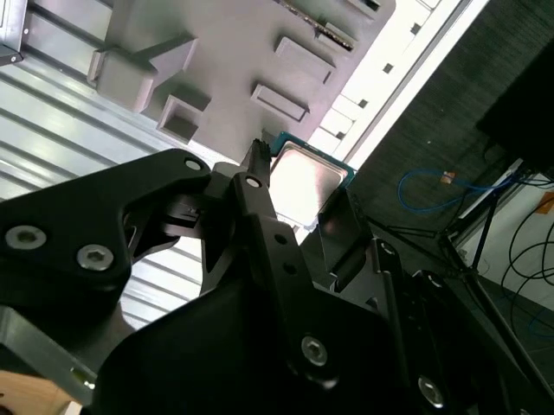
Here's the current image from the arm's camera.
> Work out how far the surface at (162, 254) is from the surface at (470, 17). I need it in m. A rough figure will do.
0.43
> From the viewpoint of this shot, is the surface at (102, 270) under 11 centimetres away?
yep
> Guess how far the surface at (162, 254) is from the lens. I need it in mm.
461
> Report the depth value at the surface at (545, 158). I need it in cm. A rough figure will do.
98
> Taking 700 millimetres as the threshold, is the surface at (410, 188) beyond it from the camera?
yep
